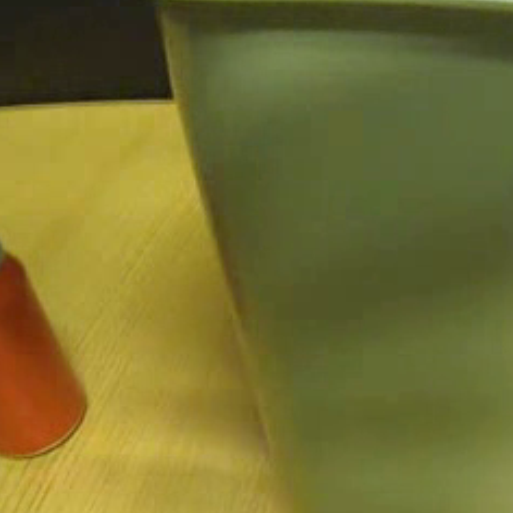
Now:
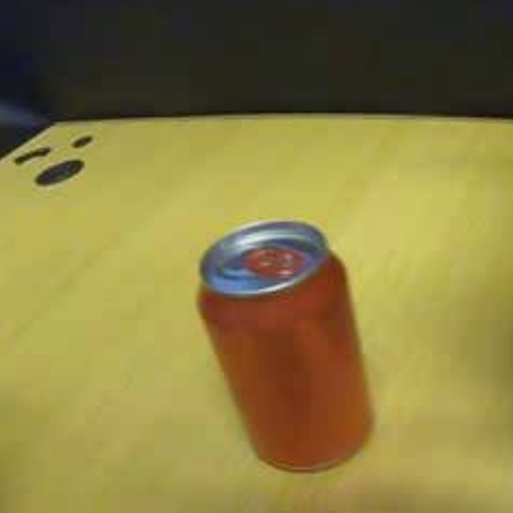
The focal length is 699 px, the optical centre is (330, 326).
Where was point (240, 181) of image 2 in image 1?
[5, 173]
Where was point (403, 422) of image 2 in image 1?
[114, 408]
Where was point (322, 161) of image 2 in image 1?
[81, 150]
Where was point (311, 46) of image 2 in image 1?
[68, 38]
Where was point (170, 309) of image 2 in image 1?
out of view
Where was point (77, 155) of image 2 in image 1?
out of view
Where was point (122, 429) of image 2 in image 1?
out of view
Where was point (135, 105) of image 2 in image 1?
out of view
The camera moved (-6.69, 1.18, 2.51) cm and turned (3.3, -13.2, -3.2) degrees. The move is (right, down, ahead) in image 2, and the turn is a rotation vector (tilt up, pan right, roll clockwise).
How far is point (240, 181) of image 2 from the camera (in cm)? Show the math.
Match in image 1: (5, 173)
Lens distortion: too large to triangulate
Depth ≈ 56.1 cm
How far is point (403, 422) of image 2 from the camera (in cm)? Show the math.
Match in image 1: (114, 408)
Lens distortion: too large to triangulate
Depth ≈ 33.0 cm
